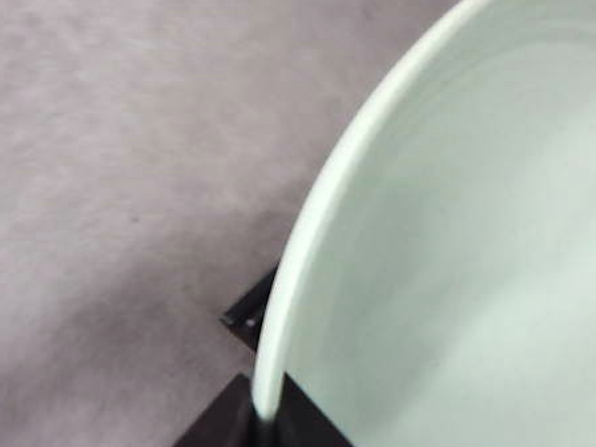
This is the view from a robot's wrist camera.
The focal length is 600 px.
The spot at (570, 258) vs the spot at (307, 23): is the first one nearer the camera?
yes

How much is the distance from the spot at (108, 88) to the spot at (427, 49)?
0.430 m

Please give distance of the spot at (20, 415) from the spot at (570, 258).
0.375 m

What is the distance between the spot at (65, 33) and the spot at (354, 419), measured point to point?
0.488 m

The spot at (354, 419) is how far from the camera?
0.159 m

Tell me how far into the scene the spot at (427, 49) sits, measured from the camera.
0.122 m

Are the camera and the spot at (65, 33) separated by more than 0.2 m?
yes

